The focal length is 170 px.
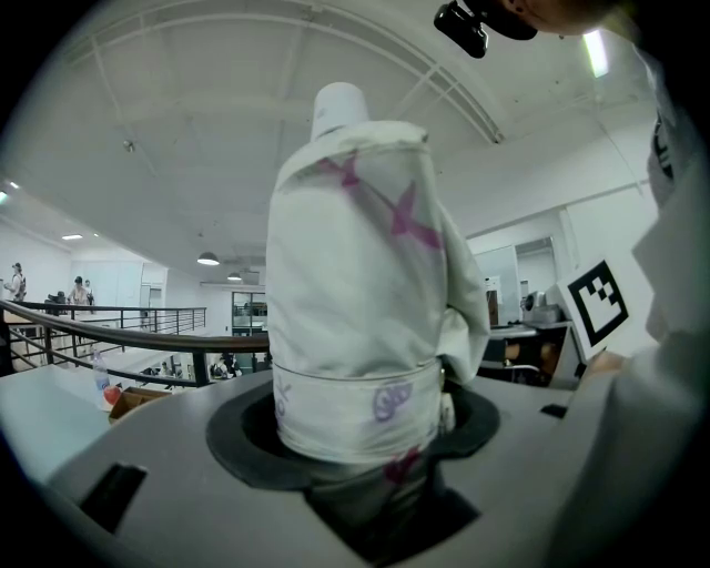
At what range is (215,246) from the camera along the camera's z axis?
4.42m

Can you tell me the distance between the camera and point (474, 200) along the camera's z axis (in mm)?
2398

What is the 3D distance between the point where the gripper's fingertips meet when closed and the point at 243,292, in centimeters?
722.0

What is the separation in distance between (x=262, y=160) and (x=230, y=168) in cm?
63.0

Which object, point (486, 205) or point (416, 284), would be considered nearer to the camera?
point (416, 284)

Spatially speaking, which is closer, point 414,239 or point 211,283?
point 414,239

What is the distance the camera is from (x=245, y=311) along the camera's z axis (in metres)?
6.06

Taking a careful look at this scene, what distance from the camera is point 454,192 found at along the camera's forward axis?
2690 mm

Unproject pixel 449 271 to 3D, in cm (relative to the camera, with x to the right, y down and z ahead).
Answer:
(4.3, -0.6, 7.0)

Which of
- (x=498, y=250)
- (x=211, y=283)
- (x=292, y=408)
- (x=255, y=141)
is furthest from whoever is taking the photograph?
(x=211, y=283)

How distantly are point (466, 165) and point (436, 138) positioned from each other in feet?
2.63

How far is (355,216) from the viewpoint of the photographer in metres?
0.06

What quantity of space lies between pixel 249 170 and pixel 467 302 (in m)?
3.70

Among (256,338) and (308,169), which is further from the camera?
(256,338)

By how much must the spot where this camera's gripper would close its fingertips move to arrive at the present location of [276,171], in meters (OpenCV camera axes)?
(-1.461, -2.143, 2.495)

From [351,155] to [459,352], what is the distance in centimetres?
9.5

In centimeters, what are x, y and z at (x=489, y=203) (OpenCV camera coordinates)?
(223.5, -133.3, 218.4)

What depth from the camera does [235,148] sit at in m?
1.89

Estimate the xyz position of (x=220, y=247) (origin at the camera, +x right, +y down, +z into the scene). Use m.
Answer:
(-4.427, -1.176, 4.575)

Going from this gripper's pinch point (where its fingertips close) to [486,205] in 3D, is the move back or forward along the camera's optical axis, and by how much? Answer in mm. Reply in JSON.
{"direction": "forward", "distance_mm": 2126}

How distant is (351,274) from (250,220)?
194.00 inches

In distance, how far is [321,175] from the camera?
5.8 centimetres

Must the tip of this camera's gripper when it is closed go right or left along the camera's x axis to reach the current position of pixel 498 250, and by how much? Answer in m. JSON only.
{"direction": "right", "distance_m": 3.603}

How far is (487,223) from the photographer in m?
2.27

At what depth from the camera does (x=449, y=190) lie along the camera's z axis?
2.75 m

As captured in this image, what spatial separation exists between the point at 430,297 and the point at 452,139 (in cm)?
330.2

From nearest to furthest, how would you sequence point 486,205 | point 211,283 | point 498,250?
point 486,205
point 498,250
point 211,283
